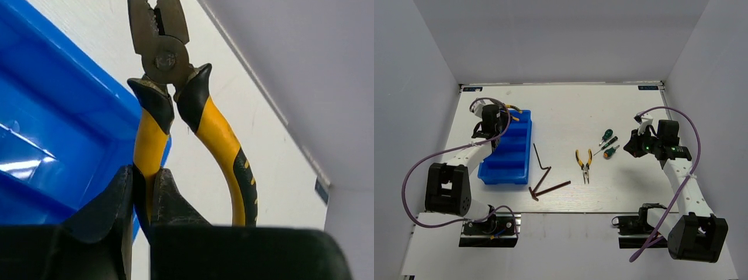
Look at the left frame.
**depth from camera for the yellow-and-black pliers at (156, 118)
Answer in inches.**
Around 4.8 in.

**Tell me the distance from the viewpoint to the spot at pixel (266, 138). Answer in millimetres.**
576 mm.

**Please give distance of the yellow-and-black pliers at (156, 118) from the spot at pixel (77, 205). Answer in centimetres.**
They're about 19.2 cm apart.

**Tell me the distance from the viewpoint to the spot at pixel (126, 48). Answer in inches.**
Approximately 13.0 in.

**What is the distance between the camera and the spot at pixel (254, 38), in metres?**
0.502 m or so.

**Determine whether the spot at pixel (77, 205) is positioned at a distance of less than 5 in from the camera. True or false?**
false

